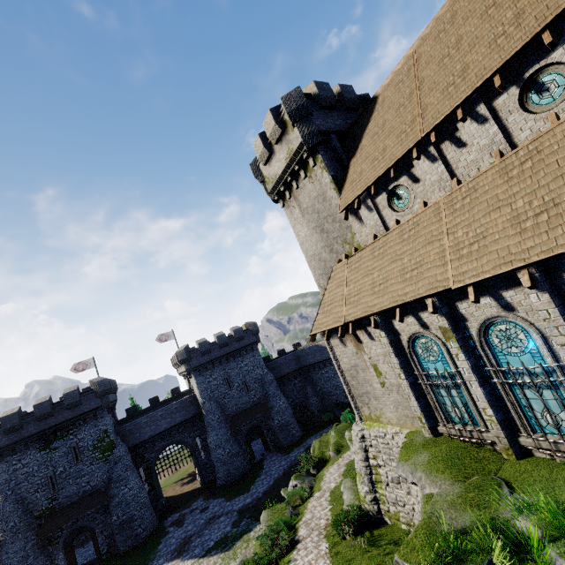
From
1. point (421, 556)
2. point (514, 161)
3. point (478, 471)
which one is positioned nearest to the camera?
point (421, 556)

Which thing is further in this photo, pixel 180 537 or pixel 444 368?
pixel 180 537

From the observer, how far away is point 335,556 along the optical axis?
13.6 metres

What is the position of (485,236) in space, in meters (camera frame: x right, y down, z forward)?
(6.34, -1.45, 8.84)

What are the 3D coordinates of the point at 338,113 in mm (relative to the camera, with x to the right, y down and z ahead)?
(3783, -11408, 19062)

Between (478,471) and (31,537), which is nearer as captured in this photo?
(478,471)

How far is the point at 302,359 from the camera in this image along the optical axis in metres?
44.2

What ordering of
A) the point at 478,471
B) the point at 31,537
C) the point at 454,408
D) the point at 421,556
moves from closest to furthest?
the point at 421,556
the point at 478,471
the point at 454,408
the point at 31,537

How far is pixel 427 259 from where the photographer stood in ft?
34.9

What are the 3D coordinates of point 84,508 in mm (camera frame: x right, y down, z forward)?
(-19863, 22694, 28312)

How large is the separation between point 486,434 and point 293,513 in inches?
612

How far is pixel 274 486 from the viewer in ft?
94.3

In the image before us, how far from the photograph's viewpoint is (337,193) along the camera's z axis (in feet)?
57.0

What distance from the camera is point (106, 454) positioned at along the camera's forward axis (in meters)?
31.0

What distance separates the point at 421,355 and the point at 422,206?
6.25 metres

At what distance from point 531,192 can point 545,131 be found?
1821 millimetres

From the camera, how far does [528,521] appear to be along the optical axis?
690 cm

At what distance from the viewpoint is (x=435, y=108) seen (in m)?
11.5

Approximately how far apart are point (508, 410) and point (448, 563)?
5.06m

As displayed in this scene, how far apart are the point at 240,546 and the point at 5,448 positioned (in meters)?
25.0

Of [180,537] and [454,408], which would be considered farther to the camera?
[180,537]

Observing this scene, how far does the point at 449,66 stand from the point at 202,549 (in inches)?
1390

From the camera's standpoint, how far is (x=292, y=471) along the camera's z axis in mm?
30375
